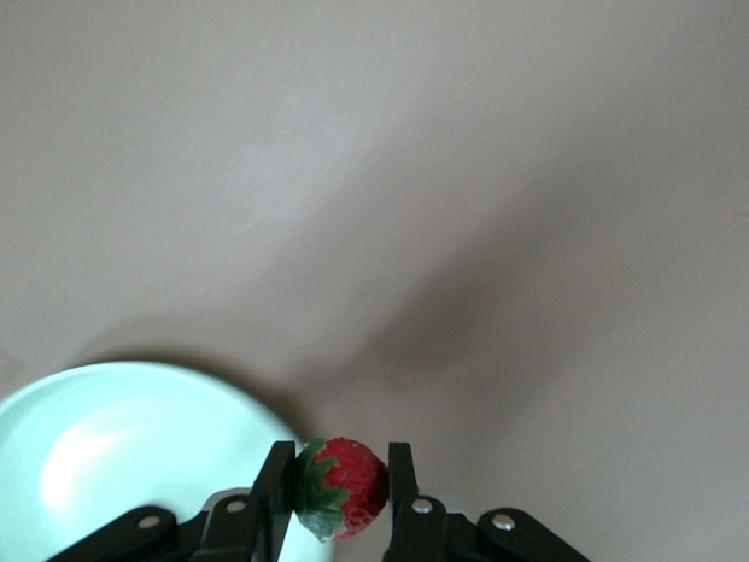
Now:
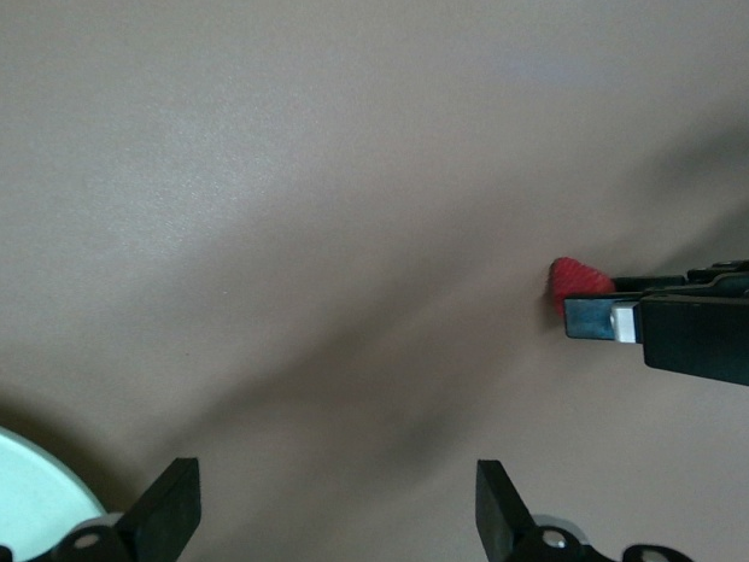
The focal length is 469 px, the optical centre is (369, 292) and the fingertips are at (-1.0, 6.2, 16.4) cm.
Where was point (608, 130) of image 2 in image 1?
out of view
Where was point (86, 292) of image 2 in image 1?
[238, 260]
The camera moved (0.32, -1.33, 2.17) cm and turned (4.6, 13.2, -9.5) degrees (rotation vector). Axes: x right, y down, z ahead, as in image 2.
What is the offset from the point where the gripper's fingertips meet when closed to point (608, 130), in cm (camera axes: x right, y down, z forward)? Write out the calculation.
Same point in image 1: out of view, so can't triangulate
Depth ≈ 24.4 cm
Right of the camera ≈ 12.6 cm
Down from the camera ≈ -8.5 cm
From the fingertips = (right, down, depth) − fingertips = (12.6, -8.5, 24.4) − (-1.0, 6.2, 16.4) = (13.6, -14.7, 8.0) cm
Between the fingers? no
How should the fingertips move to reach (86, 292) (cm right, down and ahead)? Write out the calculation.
Same point in image 1: (238, 260)
Lens distortion: small, but the shift is too small to rely on once the turn is undone
Depth ≈ 20.3 cm
Right of the camera ≈ -12.4 cm
Down from the camera ≈ 0.0 cm
From the fingertips = (right, down, depth) − fingertips = (-12.4, 0.0, 20.3) − (-1.0, 6.2, 16.4) = (-11.4, -6.2, 3.9) cm
Between the fingers? no
